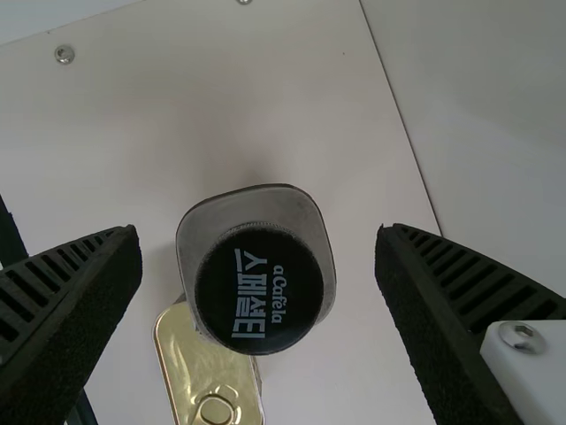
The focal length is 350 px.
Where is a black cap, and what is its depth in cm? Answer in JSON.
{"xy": [258, 288], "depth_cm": 10.2}
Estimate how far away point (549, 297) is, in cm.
7.2
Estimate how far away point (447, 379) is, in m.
0.067
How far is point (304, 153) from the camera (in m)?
0.269
